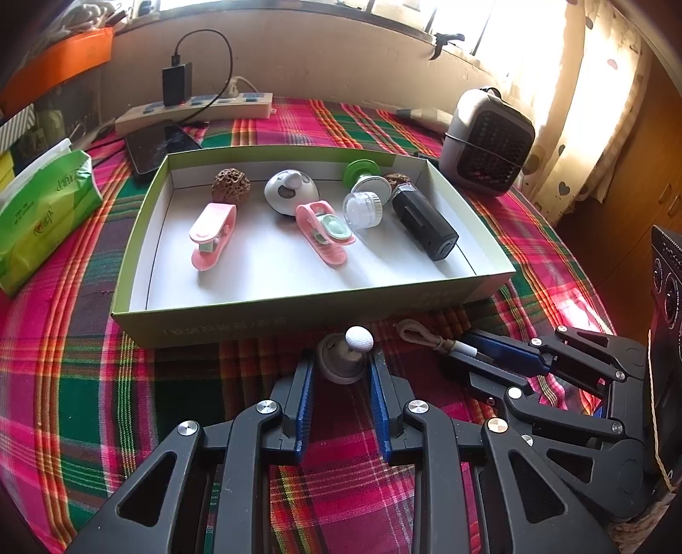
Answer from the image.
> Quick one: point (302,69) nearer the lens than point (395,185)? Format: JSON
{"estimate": false}
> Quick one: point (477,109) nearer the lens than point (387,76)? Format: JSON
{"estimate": true}
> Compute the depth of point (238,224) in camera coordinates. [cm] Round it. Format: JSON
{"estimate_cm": 17}
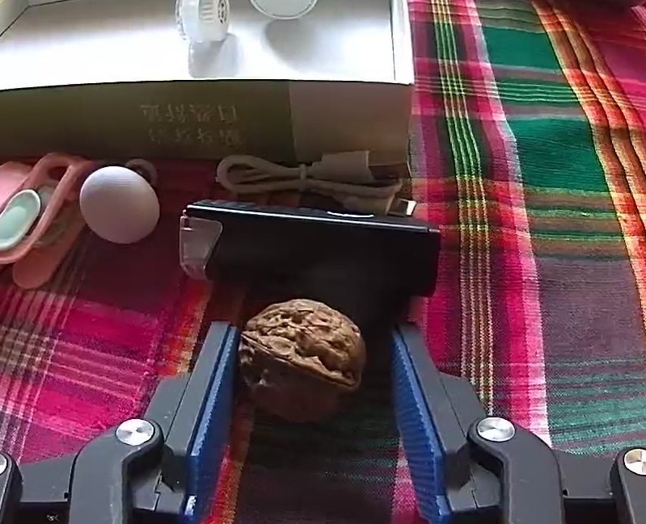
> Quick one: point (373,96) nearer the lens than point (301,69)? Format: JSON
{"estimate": true}
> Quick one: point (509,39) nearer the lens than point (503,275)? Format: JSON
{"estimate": false}
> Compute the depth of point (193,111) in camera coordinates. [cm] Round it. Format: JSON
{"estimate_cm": 15}
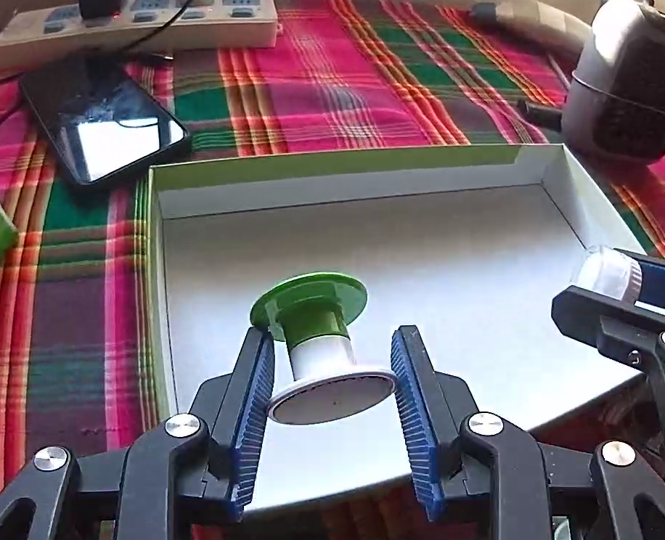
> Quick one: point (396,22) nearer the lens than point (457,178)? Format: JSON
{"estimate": false}
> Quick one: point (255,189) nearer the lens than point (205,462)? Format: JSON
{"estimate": false}
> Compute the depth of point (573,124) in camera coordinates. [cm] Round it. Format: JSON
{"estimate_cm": 30}
